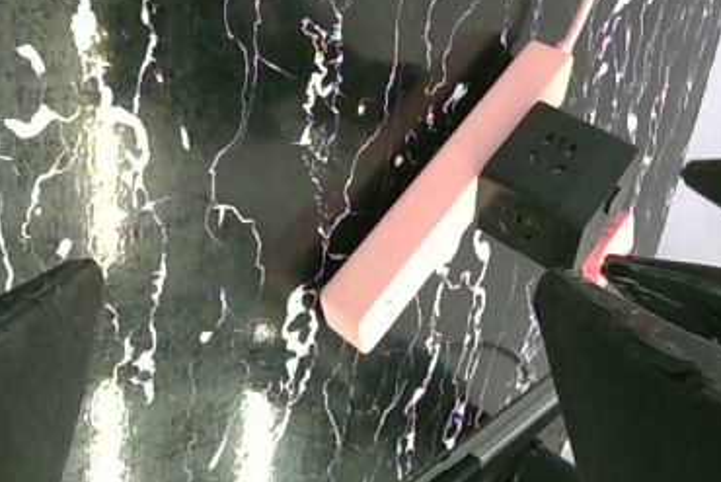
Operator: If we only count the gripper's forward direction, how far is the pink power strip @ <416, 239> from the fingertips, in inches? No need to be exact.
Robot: 5
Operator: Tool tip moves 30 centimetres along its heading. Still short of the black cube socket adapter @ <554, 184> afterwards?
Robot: No
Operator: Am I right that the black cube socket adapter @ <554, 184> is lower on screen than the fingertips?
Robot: No
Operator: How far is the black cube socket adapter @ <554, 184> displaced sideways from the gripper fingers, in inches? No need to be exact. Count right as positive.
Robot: 4
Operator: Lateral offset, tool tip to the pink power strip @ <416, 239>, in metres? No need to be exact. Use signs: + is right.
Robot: 0.04
